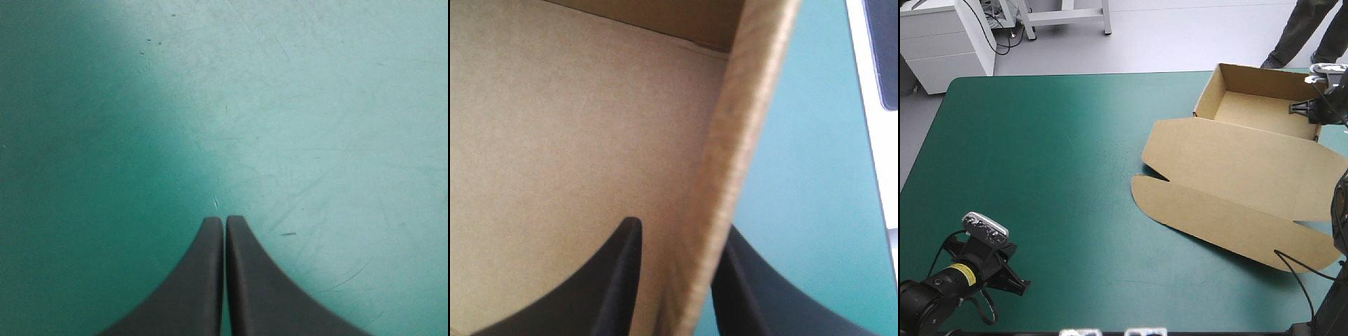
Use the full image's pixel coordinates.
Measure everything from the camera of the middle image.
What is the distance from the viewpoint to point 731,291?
0.288 ft

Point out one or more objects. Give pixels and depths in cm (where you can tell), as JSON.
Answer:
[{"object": "brown floor", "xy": [555, 126], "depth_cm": 16.9}, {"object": "cover", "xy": [729, 155]}]

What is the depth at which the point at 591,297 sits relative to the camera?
72 millimetres

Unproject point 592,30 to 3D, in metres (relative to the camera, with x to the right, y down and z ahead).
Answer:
(-0.040, -0.059, 0.170)

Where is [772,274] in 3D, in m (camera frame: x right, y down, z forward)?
(0.024, 0.030, 0.084)

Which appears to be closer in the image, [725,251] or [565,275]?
[725,251]

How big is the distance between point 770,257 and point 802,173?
0.061m

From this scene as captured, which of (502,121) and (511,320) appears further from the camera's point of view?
(502,121)

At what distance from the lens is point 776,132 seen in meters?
0.242

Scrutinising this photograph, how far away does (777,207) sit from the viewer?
0.771 feet

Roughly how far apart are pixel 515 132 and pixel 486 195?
3.4 centimetres

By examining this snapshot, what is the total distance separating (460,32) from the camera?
175 mm

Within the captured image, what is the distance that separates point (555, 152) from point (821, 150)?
17.7 centimetres

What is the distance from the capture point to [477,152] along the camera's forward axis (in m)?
0.171

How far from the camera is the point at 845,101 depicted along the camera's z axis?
0.815 ft

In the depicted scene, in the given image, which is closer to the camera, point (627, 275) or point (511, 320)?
point (511, 320)

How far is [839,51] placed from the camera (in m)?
0.253

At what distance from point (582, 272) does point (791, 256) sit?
0.184 meters
